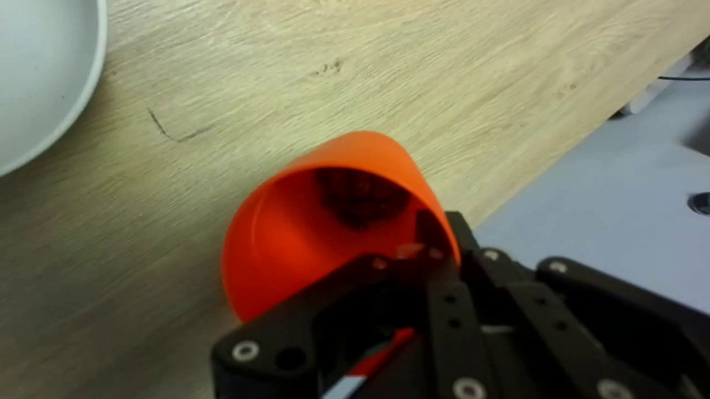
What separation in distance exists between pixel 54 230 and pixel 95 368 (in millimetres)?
110

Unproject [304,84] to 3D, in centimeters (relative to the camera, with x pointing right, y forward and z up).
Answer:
(-3.9, 30.1, 8.6)

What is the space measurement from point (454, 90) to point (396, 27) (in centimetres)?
9.0

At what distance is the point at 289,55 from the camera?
11.33 inches

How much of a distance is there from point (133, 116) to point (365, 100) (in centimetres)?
16.9

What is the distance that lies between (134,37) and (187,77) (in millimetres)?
34

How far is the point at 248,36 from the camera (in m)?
0.268

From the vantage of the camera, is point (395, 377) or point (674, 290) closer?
point (395, 377)

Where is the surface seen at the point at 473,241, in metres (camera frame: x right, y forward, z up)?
(0.040, 0.140, -0.014)

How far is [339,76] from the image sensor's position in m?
0.314

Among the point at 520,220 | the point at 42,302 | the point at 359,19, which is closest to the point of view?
the point at 42,302

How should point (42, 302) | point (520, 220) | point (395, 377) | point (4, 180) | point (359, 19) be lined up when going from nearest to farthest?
point (395, 377), point (4, 180), point (42, 302), point (359, 19), point (520, 220)

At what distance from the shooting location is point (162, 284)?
29.1 cm

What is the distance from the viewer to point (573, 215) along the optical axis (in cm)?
83.0

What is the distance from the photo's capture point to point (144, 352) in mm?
302

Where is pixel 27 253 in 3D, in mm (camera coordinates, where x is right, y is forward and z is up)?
(-194, 240, -31)

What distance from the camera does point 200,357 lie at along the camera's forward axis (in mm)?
330

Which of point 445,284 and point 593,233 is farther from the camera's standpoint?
point 593,233

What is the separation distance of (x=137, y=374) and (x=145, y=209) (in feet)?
0.437

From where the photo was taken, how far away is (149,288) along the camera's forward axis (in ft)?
0.940

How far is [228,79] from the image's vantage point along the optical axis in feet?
0.884

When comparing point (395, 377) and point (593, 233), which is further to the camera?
point (593, 233)
